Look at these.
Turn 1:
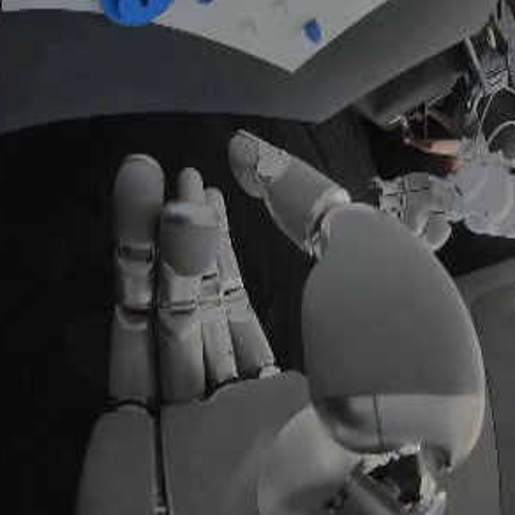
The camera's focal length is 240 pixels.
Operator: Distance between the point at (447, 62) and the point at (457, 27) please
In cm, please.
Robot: 90.4cm
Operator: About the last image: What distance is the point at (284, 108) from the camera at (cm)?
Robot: 53.4cm
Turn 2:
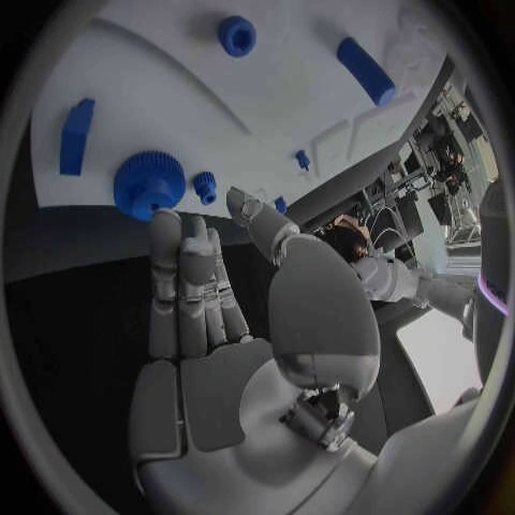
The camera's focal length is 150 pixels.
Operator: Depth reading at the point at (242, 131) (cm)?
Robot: 10.3cm
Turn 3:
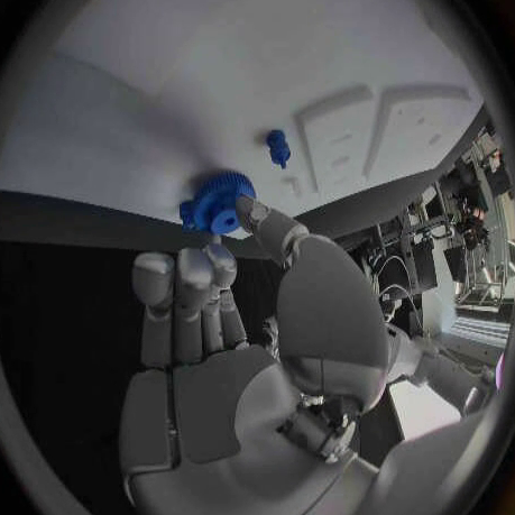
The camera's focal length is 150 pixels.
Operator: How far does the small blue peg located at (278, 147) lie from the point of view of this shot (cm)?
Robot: 8.8cm
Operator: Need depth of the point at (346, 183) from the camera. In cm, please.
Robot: 16.9cm
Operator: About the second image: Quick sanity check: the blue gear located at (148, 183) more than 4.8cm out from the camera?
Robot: yes
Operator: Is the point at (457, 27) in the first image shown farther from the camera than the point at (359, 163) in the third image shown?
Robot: yes
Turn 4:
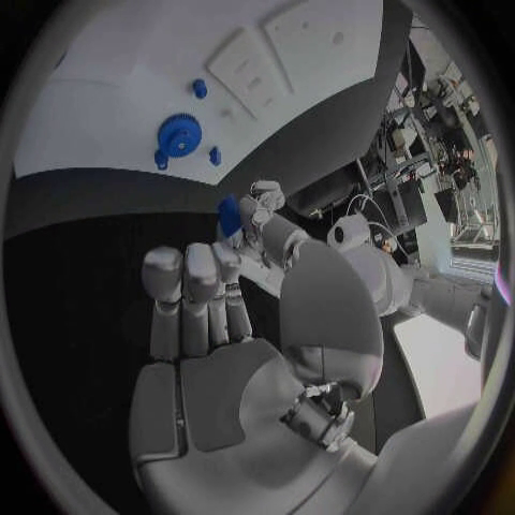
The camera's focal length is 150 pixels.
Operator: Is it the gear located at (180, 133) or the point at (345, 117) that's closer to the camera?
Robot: the gear located at (180, 133)
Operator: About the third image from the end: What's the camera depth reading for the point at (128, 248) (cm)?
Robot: 17.7cm
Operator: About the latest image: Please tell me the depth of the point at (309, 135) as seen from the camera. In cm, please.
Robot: 27.8cm
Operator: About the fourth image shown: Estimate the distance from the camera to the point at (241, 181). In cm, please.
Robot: 38.9cm
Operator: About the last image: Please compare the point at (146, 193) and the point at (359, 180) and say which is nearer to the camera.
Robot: the point at (146, 193)
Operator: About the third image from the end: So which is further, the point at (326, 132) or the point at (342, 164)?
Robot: the point at (342, 164)
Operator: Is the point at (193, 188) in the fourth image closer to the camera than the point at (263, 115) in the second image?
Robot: no
